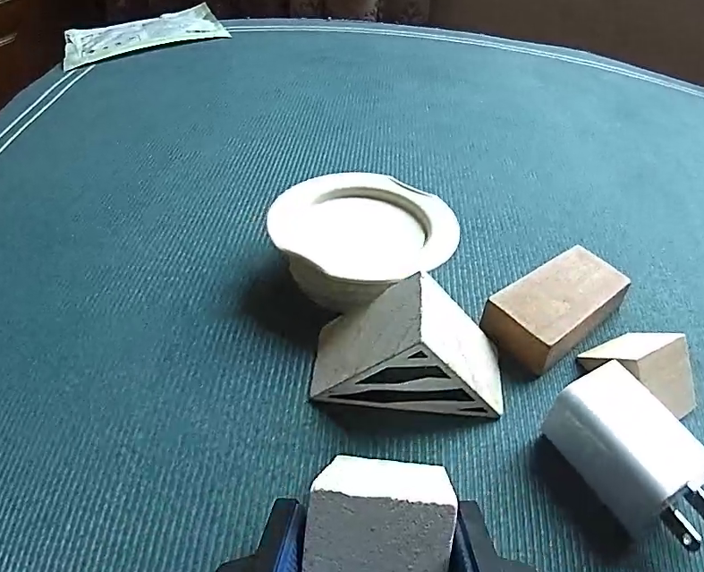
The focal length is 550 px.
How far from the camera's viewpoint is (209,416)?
0.151 m

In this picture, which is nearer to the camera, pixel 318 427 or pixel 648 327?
pixel 318 427

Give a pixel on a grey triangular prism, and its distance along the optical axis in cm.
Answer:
[417, 364], 14.2 cm

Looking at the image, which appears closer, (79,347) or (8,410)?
(8,410)

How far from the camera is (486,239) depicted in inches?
8.87

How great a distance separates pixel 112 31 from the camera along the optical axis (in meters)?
0.447

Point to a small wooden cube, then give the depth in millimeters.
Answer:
[645,364], 152 millimeters

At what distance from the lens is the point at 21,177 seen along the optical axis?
25.8 cm

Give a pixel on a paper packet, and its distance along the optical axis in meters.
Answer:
(144, 33), 0.432 meters

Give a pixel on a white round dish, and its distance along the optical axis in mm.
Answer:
(363, 230), 190 mm

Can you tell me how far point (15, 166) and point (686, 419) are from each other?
344 millimetres

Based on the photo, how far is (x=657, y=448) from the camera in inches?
4.85

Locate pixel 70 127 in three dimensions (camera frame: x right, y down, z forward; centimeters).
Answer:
(-17.4, -10.4, 30.2)

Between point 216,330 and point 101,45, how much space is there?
0.378 m

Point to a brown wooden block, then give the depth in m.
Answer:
(555, 306), 0.175 m

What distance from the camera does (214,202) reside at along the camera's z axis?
0.236 meters

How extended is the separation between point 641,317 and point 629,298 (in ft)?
0.037

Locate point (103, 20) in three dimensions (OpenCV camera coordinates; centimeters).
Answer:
(-50.2, -56.0, 95.4)

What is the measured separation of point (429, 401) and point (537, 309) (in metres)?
0.050

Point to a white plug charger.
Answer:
[627, 472]

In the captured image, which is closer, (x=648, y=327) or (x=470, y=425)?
(x=470, y=425)

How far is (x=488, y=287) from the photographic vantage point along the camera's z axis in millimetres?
201

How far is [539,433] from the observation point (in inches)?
5.97
